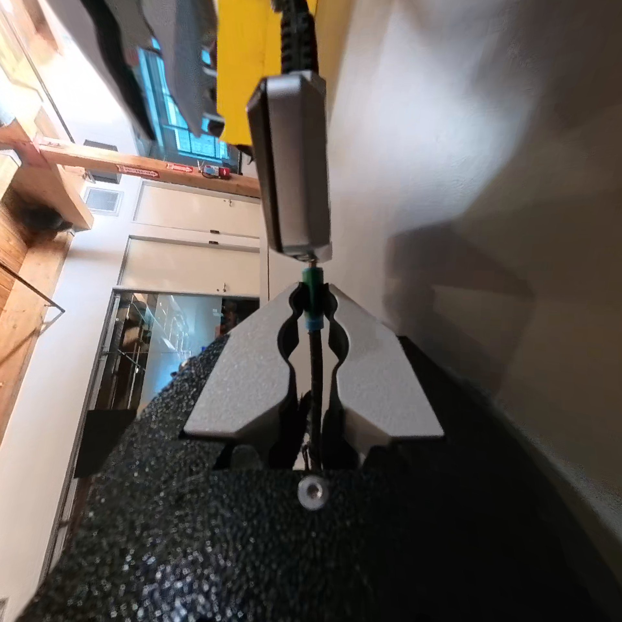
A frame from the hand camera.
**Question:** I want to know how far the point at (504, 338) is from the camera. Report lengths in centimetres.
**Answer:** Approximately 7.4 cm.

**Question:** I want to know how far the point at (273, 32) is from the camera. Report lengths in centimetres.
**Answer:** Approximately 28.4 cm.

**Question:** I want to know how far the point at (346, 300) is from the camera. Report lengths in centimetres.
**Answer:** Approximately 11.6 cm.

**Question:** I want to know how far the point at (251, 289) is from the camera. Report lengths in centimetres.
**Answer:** Approximately 446.0 cm.

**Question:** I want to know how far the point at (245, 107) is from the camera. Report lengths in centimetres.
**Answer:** Approximately 32.3 cm.

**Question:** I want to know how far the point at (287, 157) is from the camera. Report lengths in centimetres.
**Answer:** Approximately 6.4 cm.

